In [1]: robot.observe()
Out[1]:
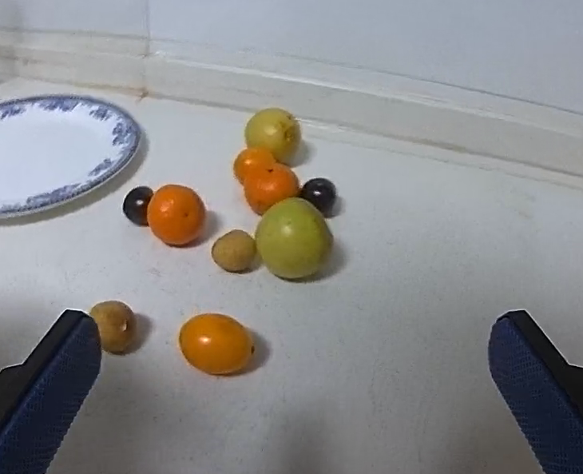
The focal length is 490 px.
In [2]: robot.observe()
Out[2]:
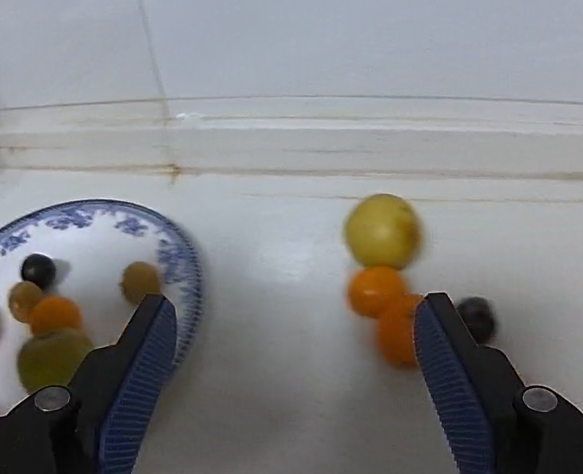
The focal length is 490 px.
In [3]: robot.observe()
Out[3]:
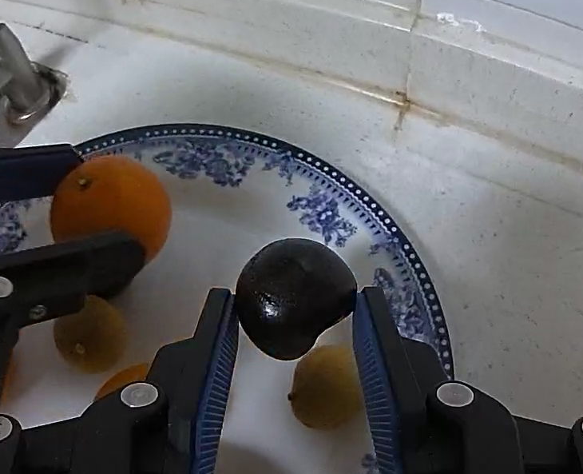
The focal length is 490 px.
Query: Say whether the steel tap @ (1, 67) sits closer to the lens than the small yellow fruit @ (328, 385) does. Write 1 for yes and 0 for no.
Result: 0
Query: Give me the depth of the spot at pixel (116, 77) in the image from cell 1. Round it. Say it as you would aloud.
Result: fifty-two centimetres
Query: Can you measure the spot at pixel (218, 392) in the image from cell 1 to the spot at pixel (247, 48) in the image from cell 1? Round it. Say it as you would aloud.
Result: thirty-six centimetres
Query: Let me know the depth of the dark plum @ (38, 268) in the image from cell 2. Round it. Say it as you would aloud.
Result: thirty-two centimetres
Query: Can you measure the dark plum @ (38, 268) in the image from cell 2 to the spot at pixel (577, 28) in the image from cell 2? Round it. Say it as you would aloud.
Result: forty-two centimetres
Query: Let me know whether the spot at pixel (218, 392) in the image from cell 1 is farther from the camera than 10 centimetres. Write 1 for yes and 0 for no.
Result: 1
